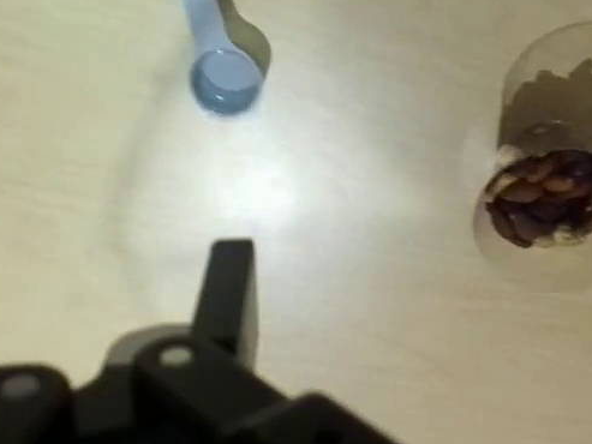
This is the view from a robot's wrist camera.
How far back from the lens is the surface at <443, 171>?
[A] 9.3 inches
[B] 96.3 inches
[C] 20.3 inches
[D] 44.2 inches
Answer:
[C]
Is the camera more than 40 inches away from the surface at <102, 287>?
[A] No
[B] Yes
Answer:
[A]
What distance is the surface at <63, 114> from the camera at?
[A] 13.2 inches
[B] 20.9 inches
Answer:
[B]
distance the surface at <102, 287> and the surface at <392, 82>
[A] 9.5 inches
[B] 5.3 inches
Answer:
[A]
Of the surface at <461, 426> and the surface at <383, 89>, is the latter farther from the camera?
[A] Yes
[B] No
Answer:
[B]
distance from the surface at <453, 238> to the surface at <461, 426>?
[A] 6.1 inches
[B] 12.5 inches
Answer:
[A]
